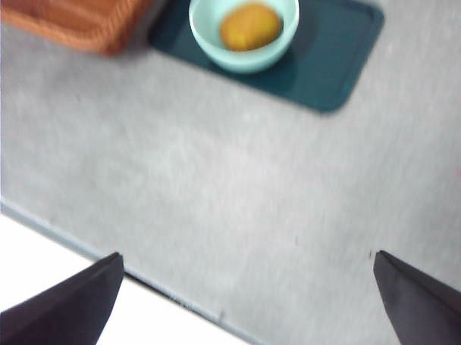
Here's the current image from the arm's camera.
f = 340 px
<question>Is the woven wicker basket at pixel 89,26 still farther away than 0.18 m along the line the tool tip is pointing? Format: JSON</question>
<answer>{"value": true}</answer>
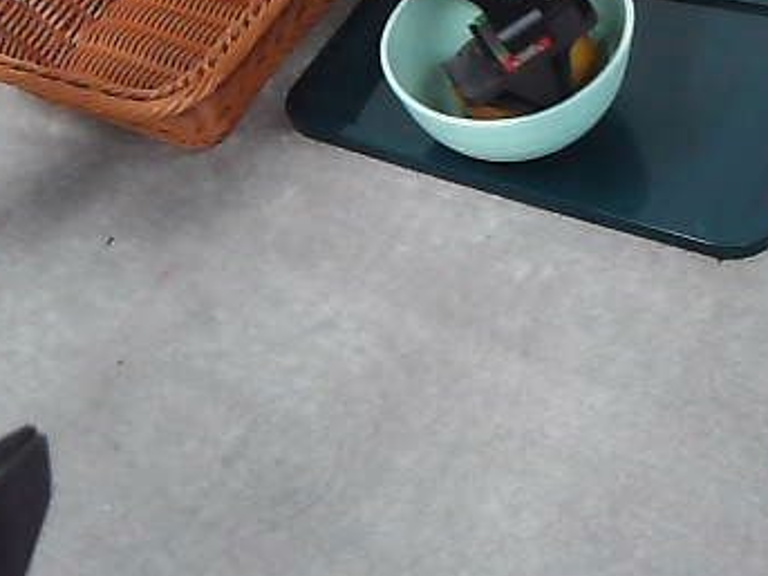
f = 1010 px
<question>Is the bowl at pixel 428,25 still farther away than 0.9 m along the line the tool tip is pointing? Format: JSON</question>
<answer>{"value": false}</answer>
